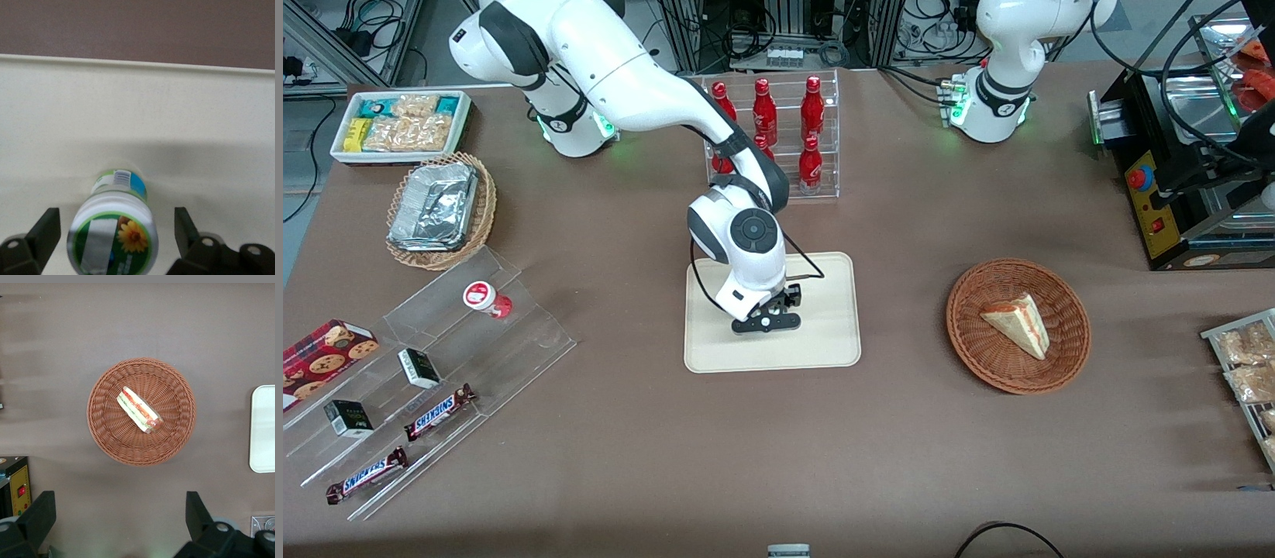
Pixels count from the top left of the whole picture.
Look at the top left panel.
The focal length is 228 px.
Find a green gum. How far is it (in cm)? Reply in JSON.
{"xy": [113, 243], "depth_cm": 13.1}
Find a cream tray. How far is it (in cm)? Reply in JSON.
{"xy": [223, 139], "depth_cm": 21.0}
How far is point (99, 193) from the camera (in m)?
0.15
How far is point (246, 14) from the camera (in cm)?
20.0
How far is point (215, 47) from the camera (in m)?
0.20
